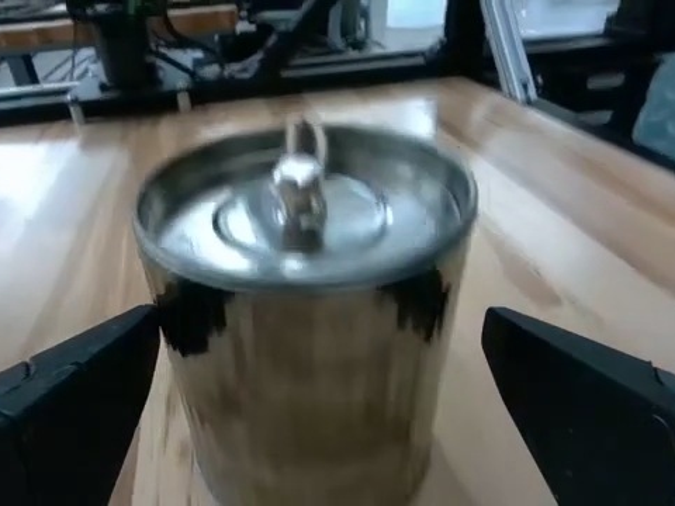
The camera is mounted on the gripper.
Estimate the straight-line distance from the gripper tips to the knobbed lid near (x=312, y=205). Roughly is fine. approx. 4 cm
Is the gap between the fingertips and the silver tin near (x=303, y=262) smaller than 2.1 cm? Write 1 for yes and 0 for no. 0
